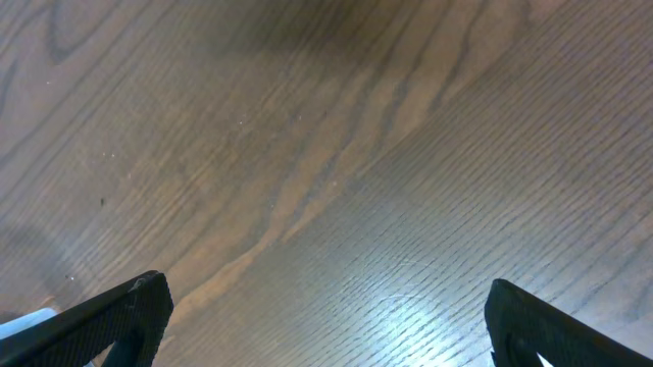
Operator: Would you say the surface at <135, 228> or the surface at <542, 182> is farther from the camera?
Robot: surface at <135, 228>
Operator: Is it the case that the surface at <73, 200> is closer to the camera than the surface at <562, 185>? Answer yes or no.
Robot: no
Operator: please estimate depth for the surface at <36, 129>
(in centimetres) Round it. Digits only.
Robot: 30
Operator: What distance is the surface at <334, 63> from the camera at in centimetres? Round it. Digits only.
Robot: 23
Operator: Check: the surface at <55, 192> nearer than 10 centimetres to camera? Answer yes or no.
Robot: no
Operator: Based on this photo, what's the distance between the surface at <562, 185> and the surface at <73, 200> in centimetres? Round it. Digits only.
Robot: 39
